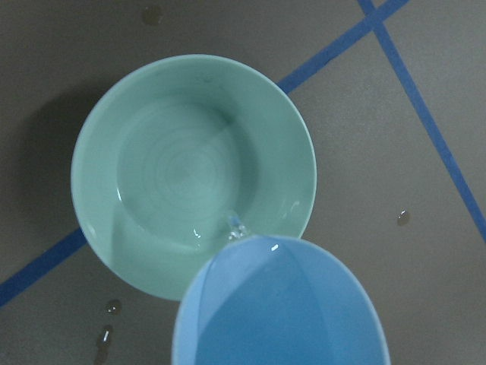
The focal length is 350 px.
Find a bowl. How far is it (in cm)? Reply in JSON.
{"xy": [189, 171], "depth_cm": 20.8}
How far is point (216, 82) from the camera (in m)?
0.184
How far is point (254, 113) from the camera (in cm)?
19.9
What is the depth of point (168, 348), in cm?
21.7
